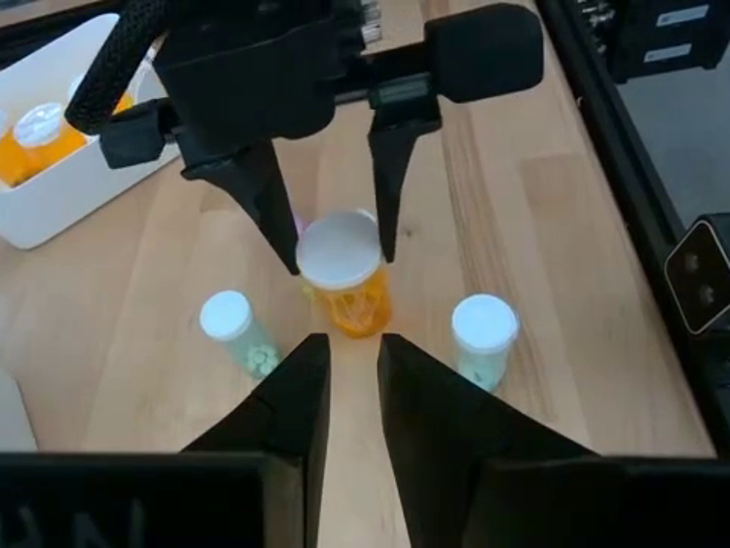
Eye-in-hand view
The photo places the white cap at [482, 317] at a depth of 21.5 centimetres.
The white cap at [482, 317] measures 2.7 centimetres across.
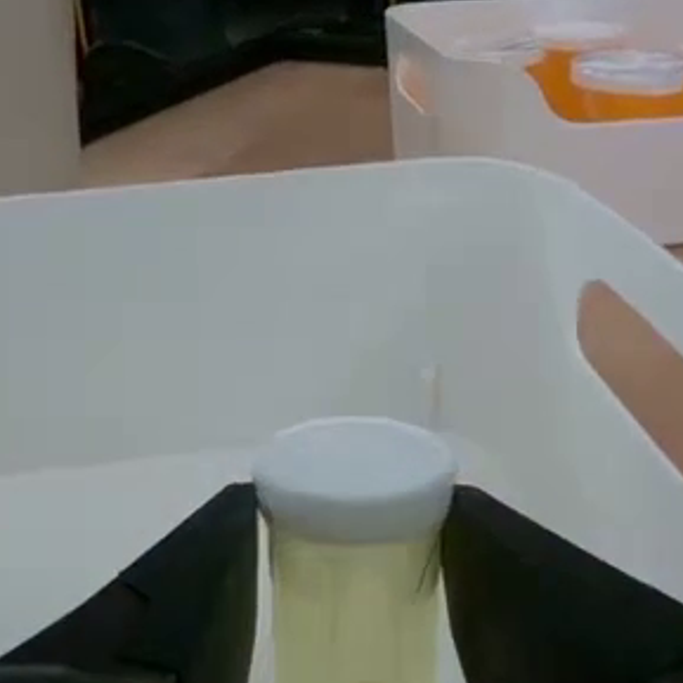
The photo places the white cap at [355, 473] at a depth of 9.6 centimetres.
